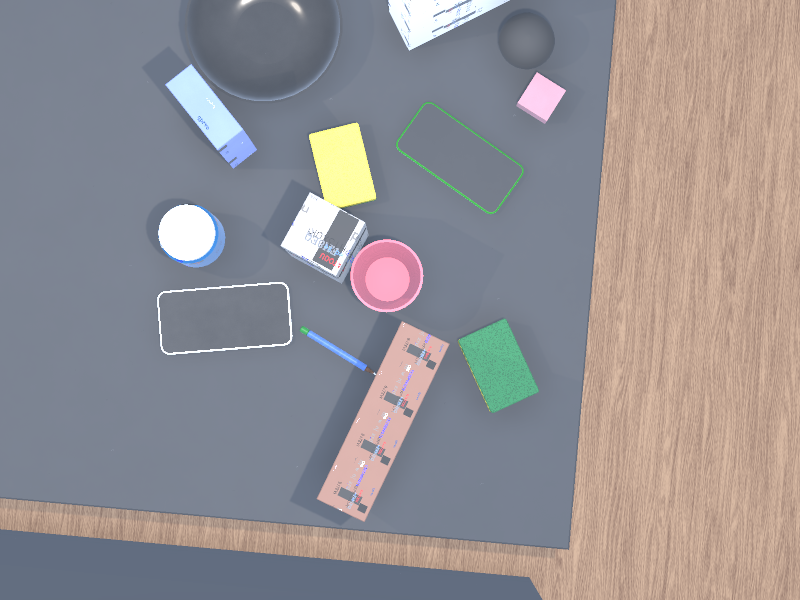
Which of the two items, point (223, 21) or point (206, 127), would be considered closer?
point (206, 127)

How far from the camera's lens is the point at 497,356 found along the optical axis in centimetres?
214.4

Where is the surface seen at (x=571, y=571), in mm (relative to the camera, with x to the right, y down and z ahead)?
(269, 426, 2862)

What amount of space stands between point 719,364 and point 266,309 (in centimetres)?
96.6

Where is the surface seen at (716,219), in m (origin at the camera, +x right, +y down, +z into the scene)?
(0.500, -0.127, 2.882)

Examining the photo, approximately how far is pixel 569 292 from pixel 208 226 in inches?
17.33

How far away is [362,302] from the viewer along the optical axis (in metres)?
2.094

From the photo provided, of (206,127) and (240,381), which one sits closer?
(206,127)

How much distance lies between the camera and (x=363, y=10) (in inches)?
86.47

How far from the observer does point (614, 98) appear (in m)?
2.889

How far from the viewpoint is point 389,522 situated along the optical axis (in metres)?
2.174

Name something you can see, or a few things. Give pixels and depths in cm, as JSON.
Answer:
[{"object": "box", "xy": [211, 116], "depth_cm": 200.2}, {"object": "phone", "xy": [224, 318], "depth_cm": 217.5}]

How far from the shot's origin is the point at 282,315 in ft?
7.136

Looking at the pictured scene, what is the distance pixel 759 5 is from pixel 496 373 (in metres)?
1.038

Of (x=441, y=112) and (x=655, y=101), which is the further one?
(x=655, y=101)

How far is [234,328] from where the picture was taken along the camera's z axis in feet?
7.135

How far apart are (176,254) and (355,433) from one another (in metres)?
0.334

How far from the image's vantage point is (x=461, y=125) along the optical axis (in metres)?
2.183
